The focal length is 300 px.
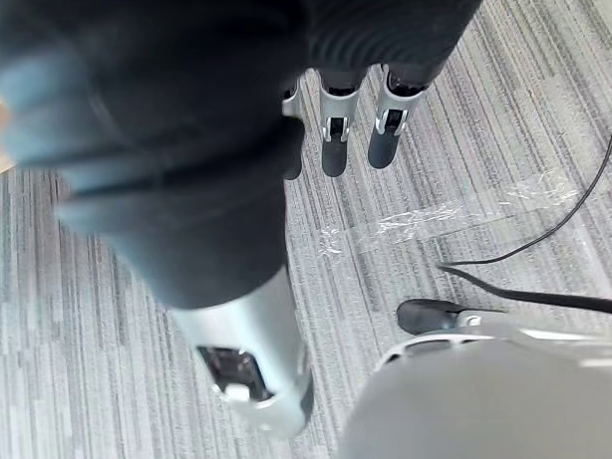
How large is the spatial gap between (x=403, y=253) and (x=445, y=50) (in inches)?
20.10

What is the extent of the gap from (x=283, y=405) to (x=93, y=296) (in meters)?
0.93

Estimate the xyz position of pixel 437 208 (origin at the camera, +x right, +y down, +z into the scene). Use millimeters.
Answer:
(238, -38, 556)

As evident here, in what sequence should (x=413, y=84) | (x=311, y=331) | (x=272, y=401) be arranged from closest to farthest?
(x=272, y=401), (x=413, y=84), (x=311, y=331)

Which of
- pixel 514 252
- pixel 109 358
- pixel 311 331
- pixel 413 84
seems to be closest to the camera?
pixel 413 84

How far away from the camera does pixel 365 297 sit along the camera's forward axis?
567 millimetres

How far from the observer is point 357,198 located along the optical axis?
1.983 feet

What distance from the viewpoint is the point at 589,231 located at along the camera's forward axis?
481mm

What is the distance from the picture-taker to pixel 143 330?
27.95 inches

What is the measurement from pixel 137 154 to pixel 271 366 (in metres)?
0.04

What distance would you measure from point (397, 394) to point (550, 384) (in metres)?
0.09

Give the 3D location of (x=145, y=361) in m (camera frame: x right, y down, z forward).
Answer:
(-0.382, 0.314, 0.693)

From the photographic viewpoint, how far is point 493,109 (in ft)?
1.82

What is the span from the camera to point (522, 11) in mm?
566

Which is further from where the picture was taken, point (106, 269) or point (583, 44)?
point (106, 269)

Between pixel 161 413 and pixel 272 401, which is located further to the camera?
pixel 161 413

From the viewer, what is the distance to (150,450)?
2.129 feet

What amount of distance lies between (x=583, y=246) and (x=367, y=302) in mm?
352

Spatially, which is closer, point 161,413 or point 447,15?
point 447,15

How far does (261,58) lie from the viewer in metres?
0.04

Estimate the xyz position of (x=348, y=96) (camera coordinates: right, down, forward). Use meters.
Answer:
(0.019, -0.060, 0.139)

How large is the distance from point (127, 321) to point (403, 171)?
2.396 ft

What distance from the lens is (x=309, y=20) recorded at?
5.5 centimetres
